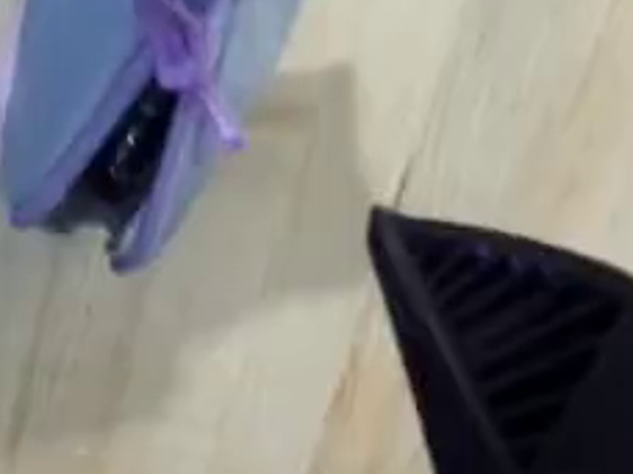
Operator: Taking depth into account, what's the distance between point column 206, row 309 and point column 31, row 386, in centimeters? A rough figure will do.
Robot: I'd say 8 cm.
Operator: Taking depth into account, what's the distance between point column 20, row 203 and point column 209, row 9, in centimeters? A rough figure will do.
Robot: I'd say 9 cm.
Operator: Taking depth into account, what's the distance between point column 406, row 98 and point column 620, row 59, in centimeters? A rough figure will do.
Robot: I'd say 9 cm.
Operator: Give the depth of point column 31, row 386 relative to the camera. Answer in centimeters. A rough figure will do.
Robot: It's roughly 43 cm from the lens.
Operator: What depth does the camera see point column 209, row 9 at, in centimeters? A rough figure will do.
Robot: Around 29 cm.
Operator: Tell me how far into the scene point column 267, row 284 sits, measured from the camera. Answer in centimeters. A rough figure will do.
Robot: 44 cm or so.
